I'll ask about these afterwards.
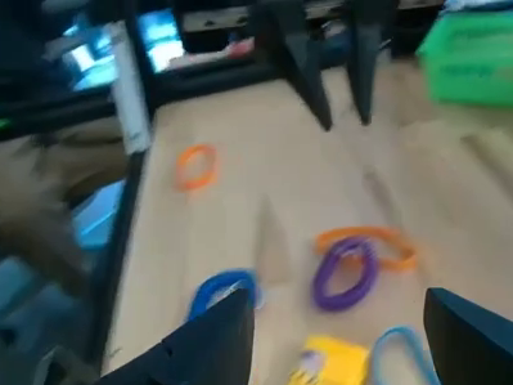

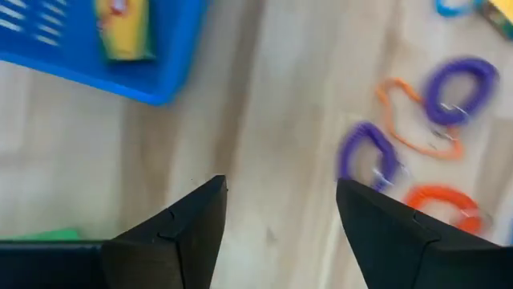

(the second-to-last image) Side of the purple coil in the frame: right.
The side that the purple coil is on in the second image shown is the right.
